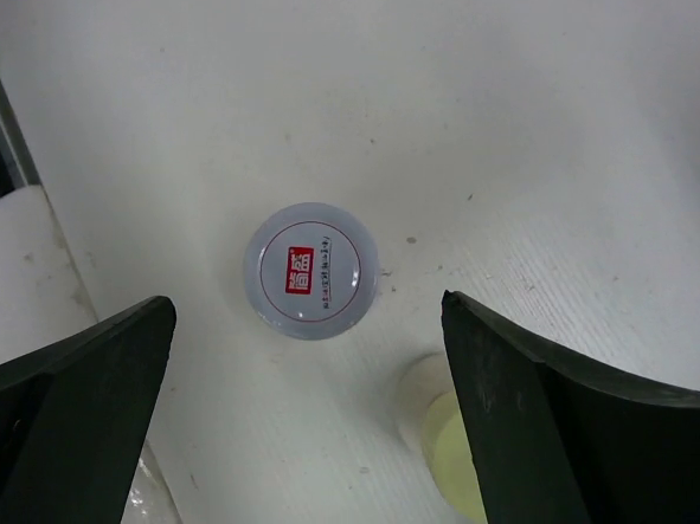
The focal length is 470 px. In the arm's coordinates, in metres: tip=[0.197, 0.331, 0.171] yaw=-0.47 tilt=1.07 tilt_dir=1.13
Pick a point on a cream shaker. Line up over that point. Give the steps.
Cream shaker: at (445, 435)
Where the gripper would land: (319, 312)
Offset right in the picture ≈ 0.050 m
Offset up in the picture ≈ -0.050 m
Picture right, in the arm's axes = (cos(yaw), sin(yaw)) = (cos(-0.47), sin(-0.47)) = (0.892, -0.453)
Picture up, in the arm's axes = (-sin(yaw), cos(yaw)) = (0.453, 0.892)
Move = offset right × picture right + offset up × picture up = 0.050 × (0.892, -0.453) + (-0.050) × (0.453, 0.892) = (0.022, -0.067) m
New position = tip + move = (0.197, 0.331) + (0.022, -0.067) = (0.219, 0.264) m
Length of the move = √(0.022² + (-0.067)²) = 0.071 m
Lined up to begin with (within 0.02 m)? 0.071 ≥ 0.02, so no
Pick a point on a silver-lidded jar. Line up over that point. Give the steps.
Silver-lidded jar: at (310, 272)
Where the gripper would land: (319, 312)
Offset right in the picture ≈ -0.003 m
Offset up in the picture ≈ 0.017 m
Picture right, in the arm's axes = (cos(yaw), sin(yaw)) = (cos(-0.47), sin(-0.47)) = (0.892, -0.453)
Picture up, in the arm's axes = (-sin(yaw), cos(yaw)) = (0.453, 0.892)
Move = offset right × picture right + offset up × picture up = -0.003 × (0.892, -0.453) + 0.017 × (0.453, 0.892) = (0.005, 0.017) m
New position = tip + move = (0.197, 0.331) + (0.005, 0.017) = (0.202, 0.348) m
Length of the move = √(0.005² + 0.017²) = 0.018 m
Lined up to begin with (within 0.02 m)? 0.018 < 0.02, so yes
